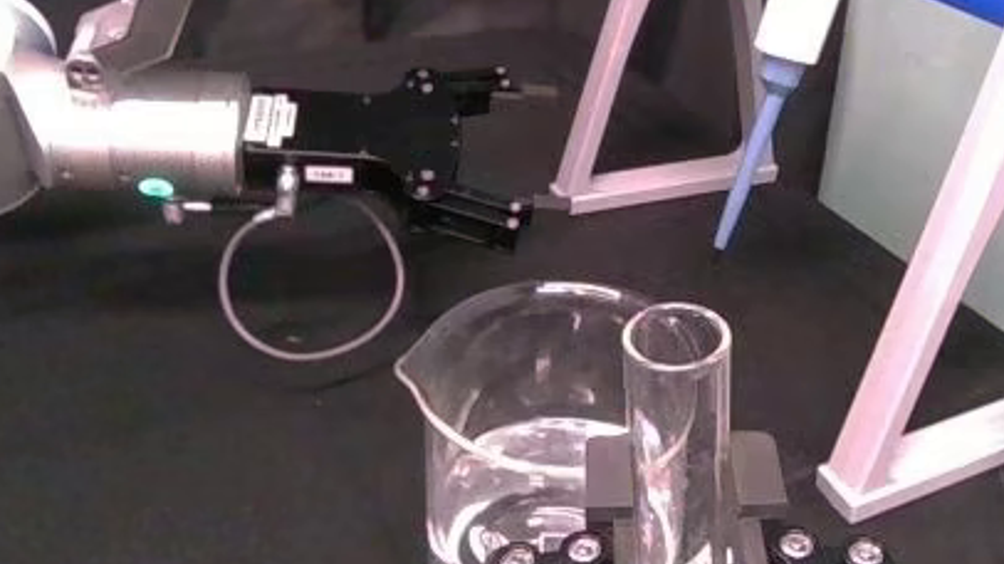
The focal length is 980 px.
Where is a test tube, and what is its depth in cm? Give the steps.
Location: (676, 342)
Endpoints: (634, 483), (725, 483)
Span in pixels = 725 - 634 = 91 px
Actual span ≈ 1.3 cm
Distance = focal length · actual span / span in pixels = 980 · 1.3 / 91 = 14.0 cm
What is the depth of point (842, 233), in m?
0.638
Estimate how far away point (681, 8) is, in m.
0.986
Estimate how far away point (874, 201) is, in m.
1.069
